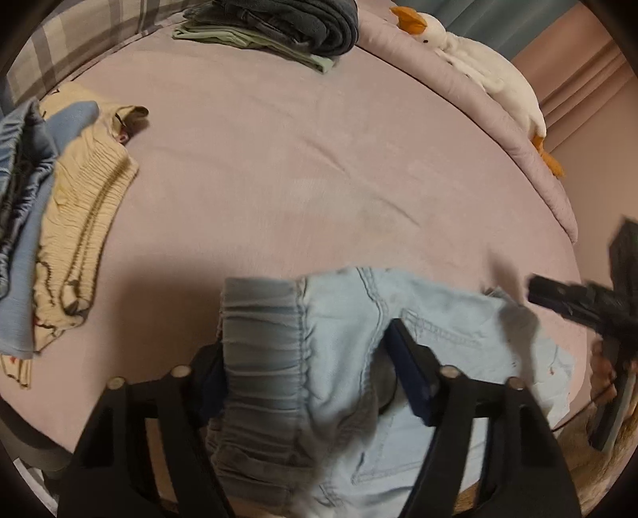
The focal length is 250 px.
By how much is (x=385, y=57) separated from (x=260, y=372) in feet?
1.836

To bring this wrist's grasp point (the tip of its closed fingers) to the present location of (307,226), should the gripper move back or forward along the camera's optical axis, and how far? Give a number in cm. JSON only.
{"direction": "forward", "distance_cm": 2.6}

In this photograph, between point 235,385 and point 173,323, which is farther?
point 173,323

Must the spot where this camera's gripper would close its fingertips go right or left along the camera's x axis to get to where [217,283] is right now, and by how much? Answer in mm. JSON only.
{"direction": "left", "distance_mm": 55}

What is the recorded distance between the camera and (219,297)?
120 millimetres

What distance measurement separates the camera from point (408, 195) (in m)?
0.212

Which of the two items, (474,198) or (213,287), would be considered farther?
(474,198)

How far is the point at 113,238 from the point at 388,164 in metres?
0.233

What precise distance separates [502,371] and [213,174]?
31.5 centimetres

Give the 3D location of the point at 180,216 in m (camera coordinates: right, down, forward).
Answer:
(-0.082, -0.024, 0.125)

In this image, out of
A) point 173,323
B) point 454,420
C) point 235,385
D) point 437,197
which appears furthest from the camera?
point 437,197

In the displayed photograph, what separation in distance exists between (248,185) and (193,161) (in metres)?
0.044

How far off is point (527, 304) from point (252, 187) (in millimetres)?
379

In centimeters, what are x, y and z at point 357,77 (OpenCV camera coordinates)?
(5.4, -26.6, 28.3)

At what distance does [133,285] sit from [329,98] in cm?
25.3

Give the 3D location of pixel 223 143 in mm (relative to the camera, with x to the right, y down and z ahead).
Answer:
(-71, -84, 154)

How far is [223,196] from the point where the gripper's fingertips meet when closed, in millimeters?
96

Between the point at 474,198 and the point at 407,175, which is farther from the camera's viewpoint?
the point at 474,198

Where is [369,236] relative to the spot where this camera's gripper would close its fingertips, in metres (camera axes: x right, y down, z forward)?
(0.035, -0.051, 0.043)

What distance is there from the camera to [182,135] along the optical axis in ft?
0.470

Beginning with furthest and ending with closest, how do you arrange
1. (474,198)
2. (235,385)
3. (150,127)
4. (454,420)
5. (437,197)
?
(474,198) → (437,197) → (150,127) → (235,385) → (454,420)

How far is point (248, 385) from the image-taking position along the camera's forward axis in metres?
0.076

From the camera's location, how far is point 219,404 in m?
0.070

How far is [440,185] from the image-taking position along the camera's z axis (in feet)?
0.804

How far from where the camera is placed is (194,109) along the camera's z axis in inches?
6.11

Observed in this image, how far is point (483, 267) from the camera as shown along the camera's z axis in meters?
0.227

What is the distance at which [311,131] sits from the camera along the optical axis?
7.59 inches
